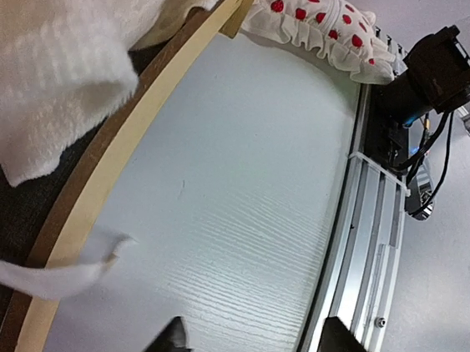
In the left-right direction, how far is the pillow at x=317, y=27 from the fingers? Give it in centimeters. My estimate is 8 cm right.
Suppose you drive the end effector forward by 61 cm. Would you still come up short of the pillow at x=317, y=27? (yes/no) no
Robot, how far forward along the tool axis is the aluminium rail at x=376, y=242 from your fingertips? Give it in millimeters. That'd be 169 mm.
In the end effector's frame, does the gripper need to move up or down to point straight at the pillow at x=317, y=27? You'd move up.
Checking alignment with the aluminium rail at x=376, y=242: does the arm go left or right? Right, I think.
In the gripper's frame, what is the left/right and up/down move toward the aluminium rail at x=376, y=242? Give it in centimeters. Move 12 cm right and 9 cm down.
